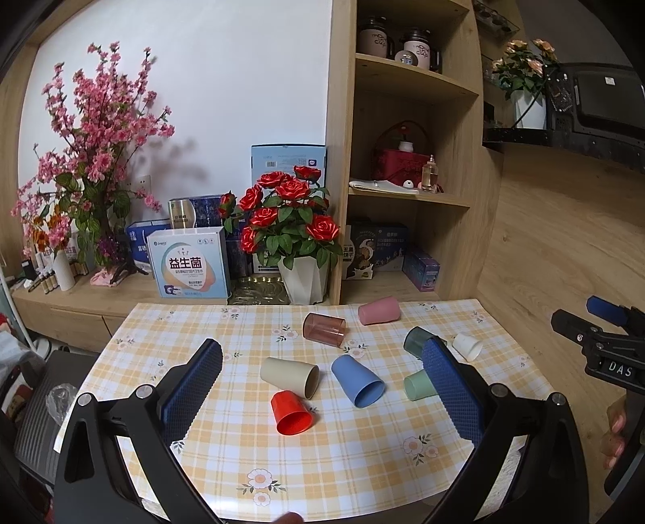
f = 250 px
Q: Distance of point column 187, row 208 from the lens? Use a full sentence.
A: From the look of it, point column 187, row 208 is 30.4 in from the camera.
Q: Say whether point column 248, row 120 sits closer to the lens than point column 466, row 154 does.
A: no
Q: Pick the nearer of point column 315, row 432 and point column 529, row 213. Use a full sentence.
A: Between point column 315, row 432 and point column 529, row 213, the one closer to the camera is point column 315, row 432.
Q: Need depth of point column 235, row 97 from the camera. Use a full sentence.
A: In this image, the depth of point column 235, row 97 is roughly 30.3 in.
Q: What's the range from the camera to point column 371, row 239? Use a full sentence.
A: In camera coordinates, point column 371, row 239 has a depth of 36.0 in.
